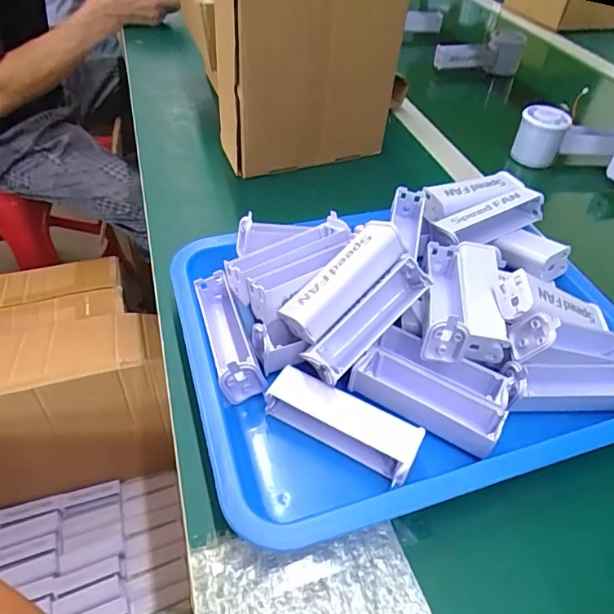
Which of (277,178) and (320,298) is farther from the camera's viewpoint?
(277,178)

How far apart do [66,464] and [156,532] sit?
0.657 ft

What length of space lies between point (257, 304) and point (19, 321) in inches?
28.32

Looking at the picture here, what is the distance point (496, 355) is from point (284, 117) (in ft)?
1.114

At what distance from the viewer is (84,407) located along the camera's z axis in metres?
0.803

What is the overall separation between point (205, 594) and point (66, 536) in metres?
0.786

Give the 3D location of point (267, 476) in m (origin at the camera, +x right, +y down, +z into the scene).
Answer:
(-0.024, 0.106, 0.316)

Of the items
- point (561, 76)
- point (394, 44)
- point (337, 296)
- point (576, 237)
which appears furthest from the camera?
point (561, 76)

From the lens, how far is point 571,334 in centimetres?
36.1

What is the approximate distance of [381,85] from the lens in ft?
1.860

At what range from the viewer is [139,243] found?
41.82 inches

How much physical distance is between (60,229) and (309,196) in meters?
1.168

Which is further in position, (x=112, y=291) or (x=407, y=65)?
(x=407, y=65)

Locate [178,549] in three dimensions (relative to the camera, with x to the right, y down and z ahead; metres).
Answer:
(-0.224, 0.425, 0.895)

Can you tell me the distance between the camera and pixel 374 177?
2.180ft

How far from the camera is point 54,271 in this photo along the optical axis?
38.89 inches

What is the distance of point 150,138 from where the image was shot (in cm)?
63.3

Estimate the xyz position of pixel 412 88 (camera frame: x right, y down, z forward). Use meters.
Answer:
(0.265, -0.550, 1.248)

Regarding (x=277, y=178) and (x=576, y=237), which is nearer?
(x=277, y=178)

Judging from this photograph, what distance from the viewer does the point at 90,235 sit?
1519mm

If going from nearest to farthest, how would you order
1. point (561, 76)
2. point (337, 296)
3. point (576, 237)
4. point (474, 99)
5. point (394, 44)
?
point (337, 296) → point (394, 44) → point (576, 237) → point (474, 99) → point (561, 76)

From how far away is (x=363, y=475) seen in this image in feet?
1.083

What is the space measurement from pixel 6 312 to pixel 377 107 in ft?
2.483
